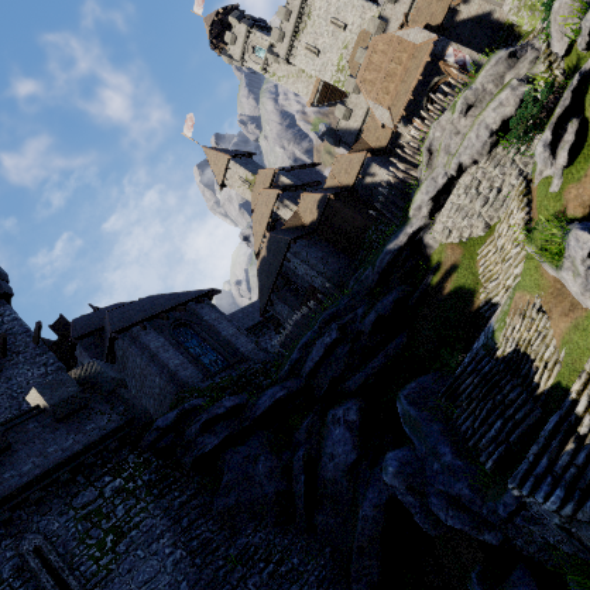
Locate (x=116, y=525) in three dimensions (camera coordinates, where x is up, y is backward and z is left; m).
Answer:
(-8.15, -17.87, 6.30)

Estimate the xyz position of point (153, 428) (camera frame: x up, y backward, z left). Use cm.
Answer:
(-545, -2029, 584)

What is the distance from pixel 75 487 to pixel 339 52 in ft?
165

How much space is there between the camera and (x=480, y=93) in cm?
1922

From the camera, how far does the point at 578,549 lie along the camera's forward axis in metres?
9.56

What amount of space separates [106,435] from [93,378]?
9.50 ft

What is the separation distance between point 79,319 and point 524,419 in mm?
26579

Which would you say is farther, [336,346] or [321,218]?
[321,218]

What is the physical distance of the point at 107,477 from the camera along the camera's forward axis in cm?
1904

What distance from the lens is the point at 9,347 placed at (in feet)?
94.1

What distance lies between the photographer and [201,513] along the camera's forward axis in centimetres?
1891

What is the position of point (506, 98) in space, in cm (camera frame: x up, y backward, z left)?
(852, -1800, -914)

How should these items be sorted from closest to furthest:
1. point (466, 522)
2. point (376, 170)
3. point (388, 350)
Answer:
1. point (466, 522)
2. point (388, 350)
3. point (376, 170)

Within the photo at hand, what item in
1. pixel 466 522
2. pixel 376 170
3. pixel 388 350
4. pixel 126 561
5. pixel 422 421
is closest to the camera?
pixel 466 522

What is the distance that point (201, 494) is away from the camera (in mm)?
19551

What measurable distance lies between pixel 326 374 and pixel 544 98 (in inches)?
566

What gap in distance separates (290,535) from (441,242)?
47.4 feet

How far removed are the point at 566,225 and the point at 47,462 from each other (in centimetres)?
1955

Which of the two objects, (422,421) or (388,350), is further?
(388,350)

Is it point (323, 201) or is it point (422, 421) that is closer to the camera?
point (422, 421)

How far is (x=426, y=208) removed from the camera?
21.8 m

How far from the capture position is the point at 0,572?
16.0 metres

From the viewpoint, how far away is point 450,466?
13.7m
